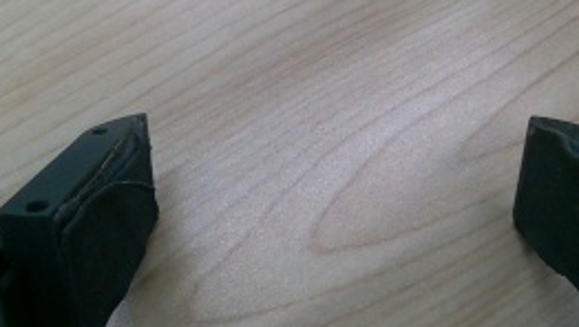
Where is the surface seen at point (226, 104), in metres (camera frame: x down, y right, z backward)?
(-0.014, -0.015, -0.114)

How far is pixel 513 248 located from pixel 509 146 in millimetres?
24

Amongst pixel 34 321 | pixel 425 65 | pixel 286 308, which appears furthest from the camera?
pixel 425 65

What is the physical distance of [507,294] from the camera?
96 millimetres

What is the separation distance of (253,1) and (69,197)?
0.083 meters

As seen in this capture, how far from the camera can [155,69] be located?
0.386ft

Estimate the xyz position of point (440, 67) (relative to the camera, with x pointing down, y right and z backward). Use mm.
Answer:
(-24, 37, -118)

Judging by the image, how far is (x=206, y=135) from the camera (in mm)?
110

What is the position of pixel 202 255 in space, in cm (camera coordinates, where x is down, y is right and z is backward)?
(1.9, -1.8, -10.0)

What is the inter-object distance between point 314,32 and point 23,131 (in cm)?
7.5

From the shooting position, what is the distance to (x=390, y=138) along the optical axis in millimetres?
110

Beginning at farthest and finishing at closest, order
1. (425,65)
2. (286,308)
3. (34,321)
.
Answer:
(425,65) → (286,308) → (34,321)

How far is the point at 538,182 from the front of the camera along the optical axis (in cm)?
8.4

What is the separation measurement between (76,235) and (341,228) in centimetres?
5.6

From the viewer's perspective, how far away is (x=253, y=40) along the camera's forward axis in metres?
0.121

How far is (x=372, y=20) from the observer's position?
0.124m

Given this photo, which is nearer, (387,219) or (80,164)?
(80,164)

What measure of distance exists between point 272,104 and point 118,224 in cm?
5.1

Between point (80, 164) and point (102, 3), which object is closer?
point (80, 164)

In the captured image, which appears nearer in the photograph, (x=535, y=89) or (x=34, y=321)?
(x=34, y=321)

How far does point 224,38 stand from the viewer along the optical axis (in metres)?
0.121

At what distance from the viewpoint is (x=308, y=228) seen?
0.334 ft
